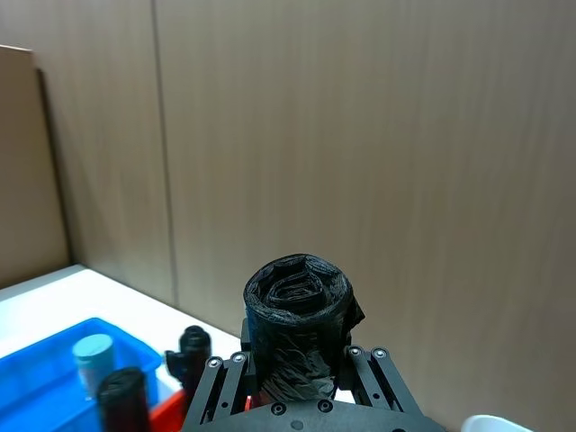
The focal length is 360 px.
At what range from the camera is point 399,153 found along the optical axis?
40.5cm

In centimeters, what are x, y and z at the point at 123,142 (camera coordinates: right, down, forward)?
(-31.7, -14.4, 68.8)

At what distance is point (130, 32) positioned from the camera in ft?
1.979

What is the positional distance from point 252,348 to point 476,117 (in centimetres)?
33.5

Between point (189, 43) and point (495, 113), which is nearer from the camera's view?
point (495, 113)

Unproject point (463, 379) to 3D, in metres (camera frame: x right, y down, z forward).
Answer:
(0.214, 0.198, 0.426)

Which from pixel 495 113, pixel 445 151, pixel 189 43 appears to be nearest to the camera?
pixel 495 113

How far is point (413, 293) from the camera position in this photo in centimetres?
43.5

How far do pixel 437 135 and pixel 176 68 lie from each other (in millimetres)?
415

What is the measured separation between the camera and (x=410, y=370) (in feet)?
1.519

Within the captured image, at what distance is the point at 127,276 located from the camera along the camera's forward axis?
79.9 cm

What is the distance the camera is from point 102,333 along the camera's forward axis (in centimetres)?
54.6

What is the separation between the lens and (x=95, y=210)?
80.3 centimetres

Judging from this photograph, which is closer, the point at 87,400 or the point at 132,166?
the point at 87,400

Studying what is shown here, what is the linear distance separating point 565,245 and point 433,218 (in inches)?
4.81

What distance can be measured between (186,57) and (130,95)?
160 mm

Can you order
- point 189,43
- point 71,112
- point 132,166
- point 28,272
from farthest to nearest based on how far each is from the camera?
point 28,272
point 71,112
point 132,166
point 189,43

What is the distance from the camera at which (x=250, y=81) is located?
1.640 feet

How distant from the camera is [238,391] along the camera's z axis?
12.5cm

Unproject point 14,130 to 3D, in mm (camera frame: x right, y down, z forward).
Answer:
(-591, -187, 764)

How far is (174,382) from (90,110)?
0.556 meters

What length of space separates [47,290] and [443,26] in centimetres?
88.9

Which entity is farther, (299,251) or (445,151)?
(299,251)
